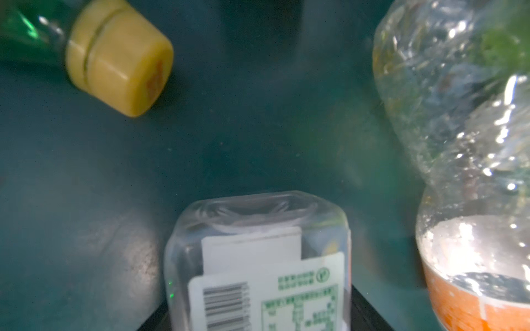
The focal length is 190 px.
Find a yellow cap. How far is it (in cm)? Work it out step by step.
Pixel: (118, 63)
Edge pixels: (95, 96), (141, 15)
Apparent size = √((141 − 95)² + (96 − 15)²) = 93 px
Actual size ≈ 2.8 cm
Distance from the camera = focal length × actual size / apparent size = 190 × 2.8 / 93 = 5.7 cm
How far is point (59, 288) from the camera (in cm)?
8.3
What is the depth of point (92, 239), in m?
0.08
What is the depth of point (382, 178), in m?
0.11
